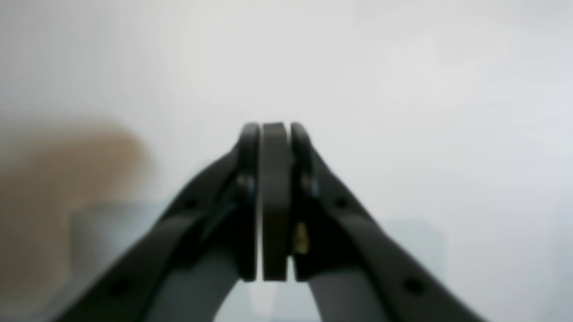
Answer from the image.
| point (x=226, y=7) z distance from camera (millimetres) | 171 |
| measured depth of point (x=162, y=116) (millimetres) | 180 |
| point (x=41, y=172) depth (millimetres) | 190 |
